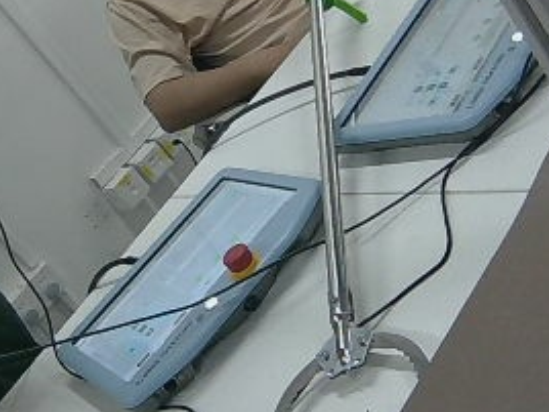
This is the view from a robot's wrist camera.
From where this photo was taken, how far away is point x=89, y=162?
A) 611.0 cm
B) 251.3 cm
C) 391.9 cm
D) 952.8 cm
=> B
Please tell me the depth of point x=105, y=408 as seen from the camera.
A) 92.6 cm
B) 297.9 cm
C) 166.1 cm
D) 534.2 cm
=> A
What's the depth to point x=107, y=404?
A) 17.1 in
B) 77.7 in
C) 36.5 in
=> C
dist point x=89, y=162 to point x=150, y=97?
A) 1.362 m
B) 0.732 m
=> B
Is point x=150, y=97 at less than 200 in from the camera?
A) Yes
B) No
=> A
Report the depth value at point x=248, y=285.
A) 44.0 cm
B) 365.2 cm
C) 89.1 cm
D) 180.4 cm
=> C
